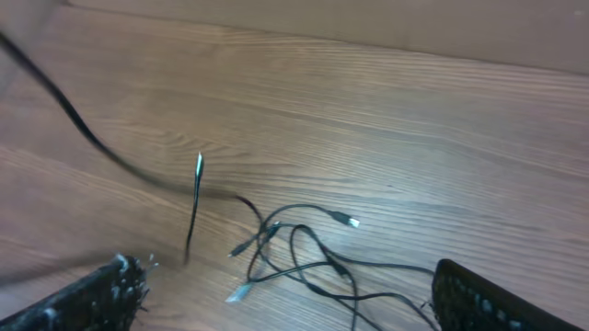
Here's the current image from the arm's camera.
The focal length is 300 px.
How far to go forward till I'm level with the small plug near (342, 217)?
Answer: 31.9 centimeters
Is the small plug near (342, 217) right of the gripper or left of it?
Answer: right
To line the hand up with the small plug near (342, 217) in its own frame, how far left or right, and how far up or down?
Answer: right: 7.7 centimeters and down: 19.9 centimeters
